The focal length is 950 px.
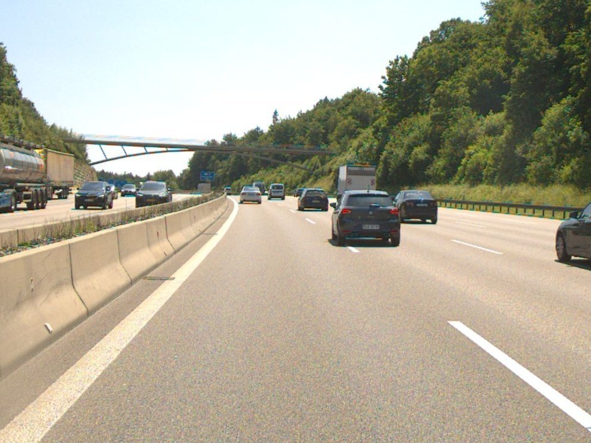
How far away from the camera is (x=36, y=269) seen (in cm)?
927

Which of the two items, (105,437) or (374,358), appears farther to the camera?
(374,358)

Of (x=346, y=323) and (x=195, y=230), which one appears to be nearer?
(x=346, y=323)

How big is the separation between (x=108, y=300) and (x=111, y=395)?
531 cm

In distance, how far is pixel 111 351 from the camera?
884 centimetres

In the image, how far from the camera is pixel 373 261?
20031mm

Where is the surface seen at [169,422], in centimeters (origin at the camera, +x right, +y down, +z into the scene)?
(-81, 123, 620)

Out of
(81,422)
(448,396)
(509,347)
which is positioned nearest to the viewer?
(81,422)

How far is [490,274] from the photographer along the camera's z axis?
679 inches

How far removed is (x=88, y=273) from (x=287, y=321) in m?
2.68

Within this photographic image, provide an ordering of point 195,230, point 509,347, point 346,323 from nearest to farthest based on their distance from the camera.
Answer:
point 509,347 → point 346,323 → point 195,230

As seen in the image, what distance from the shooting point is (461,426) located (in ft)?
20.1

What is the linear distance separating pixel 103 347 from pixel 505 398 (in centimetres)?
386

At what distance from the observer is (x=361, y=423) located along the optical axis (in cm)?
627

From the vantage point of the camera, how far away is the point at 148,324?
1052 cm

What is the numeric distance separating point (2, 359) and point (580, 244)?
14907mm

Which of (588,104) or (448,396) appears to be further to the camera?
(588,104)

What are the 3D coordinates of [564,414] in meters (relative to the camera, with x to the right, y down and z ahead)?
(1.82, 1.25, 6.49)

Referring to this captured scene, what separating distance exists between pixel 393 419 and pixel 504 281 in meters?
10.1

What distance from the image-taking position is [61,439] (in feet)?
18.8

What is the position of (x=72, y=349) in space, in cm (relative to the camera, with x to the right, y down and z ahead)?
(-205, 112, 884)

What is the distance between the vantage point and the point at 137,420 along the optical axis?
20.3ft

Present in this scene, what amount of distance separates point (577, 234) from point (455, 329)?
10.6 metres
